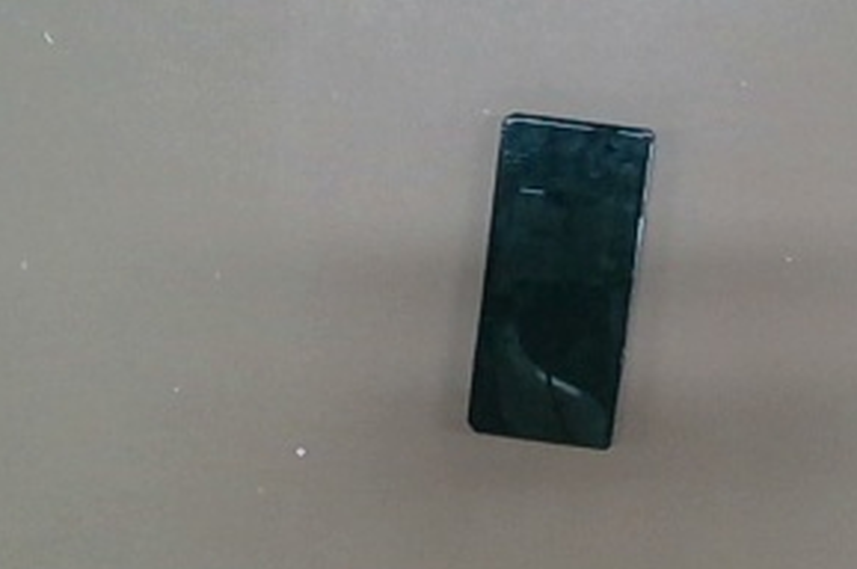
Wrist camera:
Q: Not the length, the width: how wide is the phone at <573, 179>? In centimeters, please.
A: 6.9 centimetres
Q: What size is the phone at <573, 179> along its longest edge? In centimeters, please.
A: 15.6 centimetres
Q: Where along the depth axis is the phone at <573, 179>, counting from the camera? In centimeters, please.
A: 54.3 centimetres
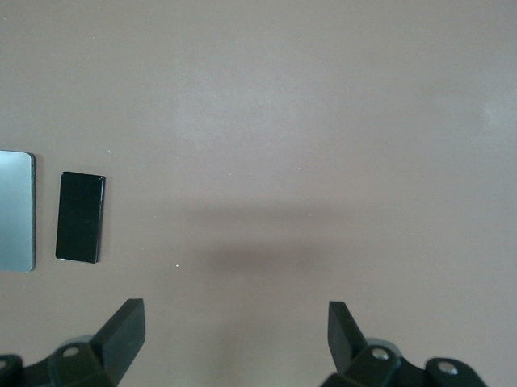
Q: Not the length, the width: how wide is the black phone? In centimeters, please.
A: 7.6 centimetres
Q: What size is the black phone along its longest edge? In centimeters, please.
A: 15.5 centimetres
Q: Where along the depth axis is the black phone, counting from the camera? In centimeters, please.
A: 53.9 centimetres
